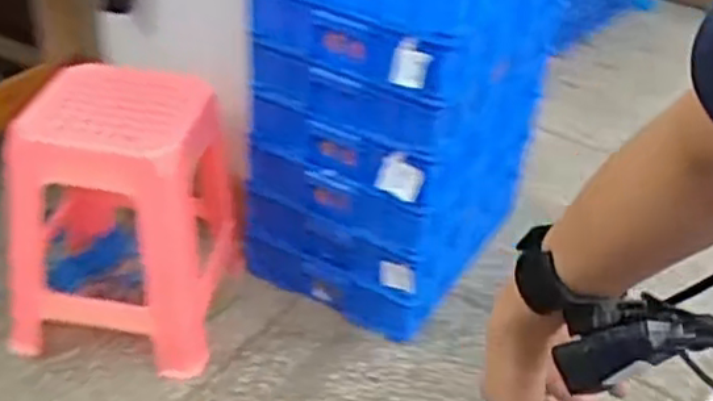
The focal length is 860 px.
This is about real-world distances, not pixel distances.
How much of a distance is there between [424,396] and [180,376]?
1.239 feet

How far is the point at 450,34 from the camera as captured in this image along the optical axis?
106.7 cm

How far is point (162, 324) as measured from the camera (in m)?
1.331

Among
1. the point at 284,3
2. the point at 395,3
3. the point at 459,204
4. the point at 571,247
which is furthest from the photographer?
the point at 459,204

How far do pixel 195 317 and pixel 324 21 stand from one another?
0.517m

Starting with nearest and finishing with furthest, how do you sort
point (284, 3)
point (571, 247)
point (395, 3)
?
point (571, 247), point (395, 3), point (284, 3)

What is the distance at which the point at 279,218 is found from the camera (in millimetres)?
1378

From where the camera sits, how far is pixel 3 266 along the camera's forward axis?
4.728 ft

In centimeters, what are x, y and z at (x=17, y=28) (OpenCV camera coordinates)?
(-70.6, -35.9, 179.0)

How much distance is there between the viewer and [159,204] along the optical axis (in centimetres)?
127.1

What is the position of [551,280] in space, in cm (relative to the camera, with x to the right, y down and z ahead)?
(10.6, 4.3, 46.9)

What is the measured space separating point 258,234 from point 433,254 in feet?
0.980

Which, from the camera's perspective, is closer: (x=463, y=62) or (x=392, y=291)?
(x=463, y=62)

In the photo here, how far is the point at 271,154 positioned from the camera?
1325 millimetres

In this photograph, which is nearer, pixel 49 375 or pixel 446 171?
pixel 446 171

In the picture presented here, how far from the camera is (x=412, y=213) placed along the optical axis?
1.246 meters

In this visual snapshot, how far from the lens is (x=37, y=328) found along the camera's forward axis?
4.429 feet

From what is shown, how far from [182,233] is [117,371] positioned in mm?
243

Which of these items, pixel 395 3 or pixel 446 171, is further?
pixel 446 171

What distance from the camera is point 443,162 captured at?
1199 millimetres

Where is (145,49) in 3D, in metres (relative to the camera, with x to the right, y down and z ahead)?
(-0.346, -0.248, 1.409)

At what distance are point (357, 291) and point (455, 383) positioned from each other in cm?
21.0

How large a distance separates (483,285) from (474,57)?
0.448 meters
